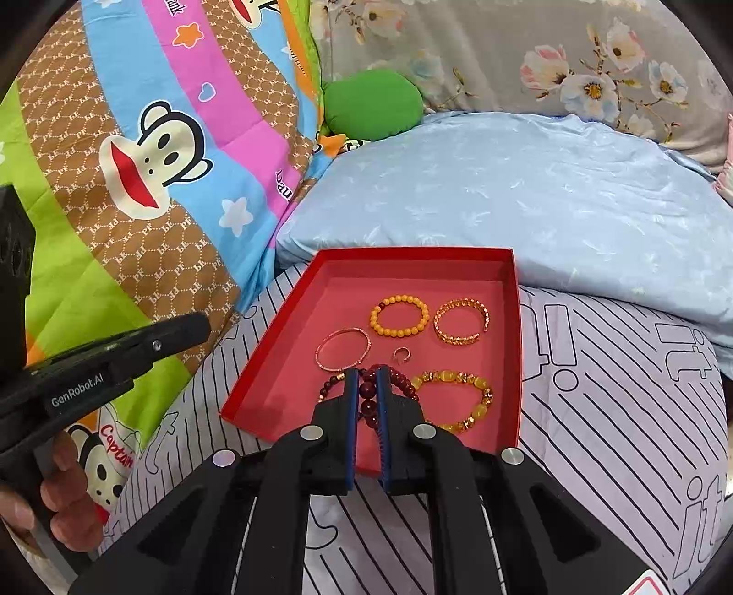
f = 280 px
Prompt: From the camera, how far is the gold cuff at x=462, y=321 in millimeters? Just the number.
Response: 284

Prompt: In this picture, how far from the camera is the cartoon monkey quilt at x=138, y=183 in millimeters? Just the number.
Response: 287

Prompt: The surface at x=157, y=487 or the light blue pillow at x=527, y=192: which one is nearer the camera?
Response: surface at x=157, y=487

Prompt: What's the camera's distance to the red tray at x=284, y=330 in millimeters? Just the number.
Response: 307

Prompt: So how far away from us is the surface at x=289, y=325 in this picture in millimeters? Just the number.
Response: 313

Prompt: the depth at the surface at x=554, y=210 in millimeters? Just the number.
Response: 328

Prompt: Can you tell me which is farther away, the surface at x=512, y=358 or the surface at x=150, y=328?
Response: surface at x=512, y=358

